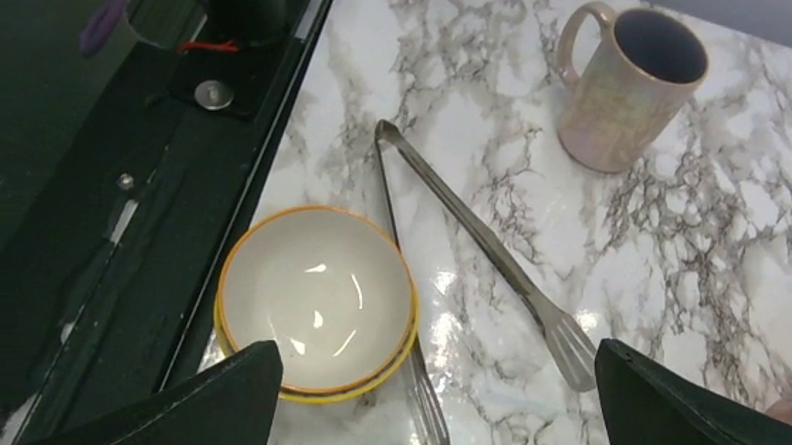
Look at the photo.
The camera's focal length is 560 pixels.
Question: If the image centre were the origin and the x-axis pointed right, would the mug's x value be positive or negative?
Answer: Positive.

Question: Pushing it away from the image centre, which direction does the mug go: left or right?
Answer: Right.

